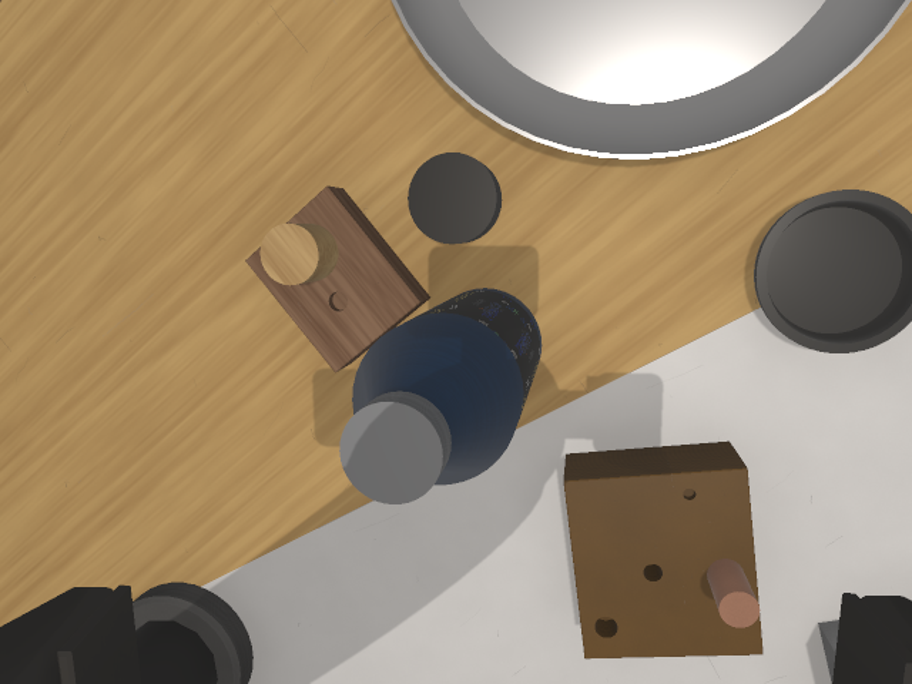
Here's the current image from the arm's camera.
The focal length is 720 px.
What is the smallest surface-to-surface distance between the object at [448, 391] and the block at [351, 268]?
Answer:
Approximately 0.008 m.
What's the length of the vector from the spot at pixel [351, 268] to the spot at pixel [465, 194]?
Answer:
Approximately 0.070 m.
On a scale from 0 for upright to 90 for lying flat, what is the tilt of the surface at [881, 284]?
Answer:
Approximately 90 degrees.
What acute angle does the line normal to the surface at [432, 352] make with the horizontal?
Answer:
Approximately 24 degrees.
